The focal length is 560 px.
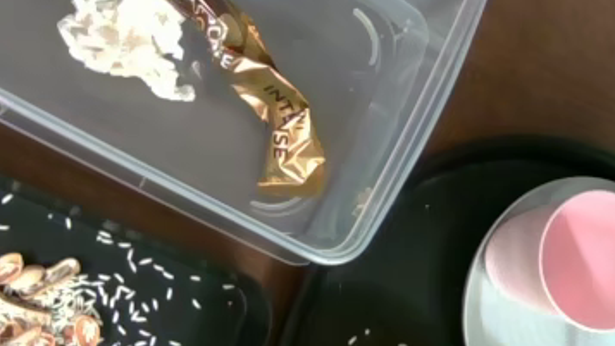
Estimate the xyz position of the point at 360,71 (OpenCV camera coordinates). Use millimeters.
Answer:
(36, -67, 372)

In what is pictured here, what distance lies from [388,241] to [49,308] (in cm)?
20.2

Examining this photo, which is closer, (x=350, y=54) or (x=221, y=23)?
(x=221, y=23)

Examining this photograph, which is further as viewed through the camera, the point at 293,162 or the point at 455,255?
the point at 455,255

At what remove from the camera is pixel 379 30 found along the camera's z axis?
0.38 metres

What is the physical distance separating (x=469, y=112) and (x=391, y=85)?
0.06 m

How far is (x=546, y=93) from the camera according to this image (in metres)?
0.41

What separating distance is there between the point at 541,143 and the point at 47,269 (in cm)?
32.1

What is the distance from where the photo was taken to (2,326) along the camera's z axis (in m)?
0.31

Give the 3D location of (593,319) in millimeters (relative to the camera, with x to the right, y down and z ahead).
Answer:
(155, 79, 291)

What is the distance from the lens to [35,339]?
31.0 cm

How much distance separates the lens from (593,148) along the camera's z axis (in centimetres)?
38.4

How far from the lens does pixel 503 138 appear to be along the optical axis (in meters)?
0.37

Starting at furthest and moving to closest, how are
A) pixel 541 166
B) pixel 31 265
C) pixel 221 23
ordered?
pixel 541 166, pixel 31 265, pixel 221 23

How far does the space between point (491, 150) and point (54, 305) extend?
0.934 feet

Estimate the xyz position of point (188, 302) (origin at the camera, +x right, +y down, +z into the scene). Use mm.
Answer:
(-69, 76, 333)

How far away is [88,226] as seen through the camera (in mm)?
328

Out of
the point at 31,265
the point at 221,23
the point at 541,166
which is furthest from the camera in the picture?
the point at 541,166

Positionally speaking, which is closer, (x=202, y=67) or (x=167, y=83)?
(x=167, y=83)

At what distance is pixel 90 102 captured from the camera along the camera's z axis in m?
0.34

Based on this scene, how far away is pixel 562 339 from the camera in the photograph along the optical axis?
375mm

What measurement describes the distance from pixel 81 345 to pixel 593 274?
11.48 inches

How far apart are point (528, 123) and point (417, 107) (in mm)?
165
